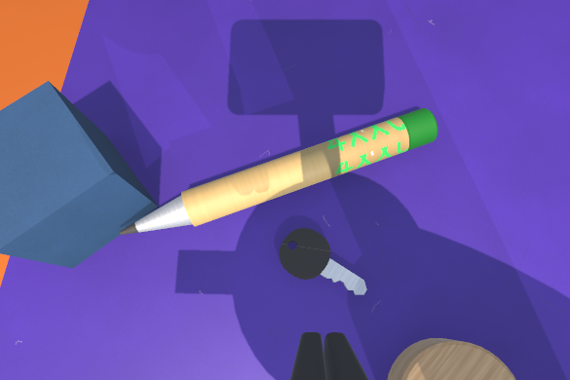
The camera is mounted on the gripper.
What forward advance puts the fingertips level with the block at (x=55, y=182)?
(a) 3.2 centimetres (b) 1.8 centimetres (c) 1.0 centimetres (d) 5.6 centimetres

a

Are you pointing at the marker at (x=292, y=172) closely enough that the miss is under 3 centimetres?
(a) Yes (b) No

b

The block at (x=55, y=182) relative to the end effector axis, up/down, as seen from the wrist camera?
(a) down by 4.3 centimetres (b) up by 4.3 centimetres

b

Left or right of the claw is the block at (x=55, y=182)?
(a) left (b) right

a

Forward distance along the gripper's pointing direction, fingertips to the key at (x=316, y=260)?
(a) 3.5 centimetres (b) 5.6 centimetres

b

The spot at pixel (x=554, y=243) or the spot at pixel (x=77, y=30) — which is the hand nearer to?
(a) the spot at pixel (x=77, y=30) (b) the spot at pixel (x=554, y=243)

b

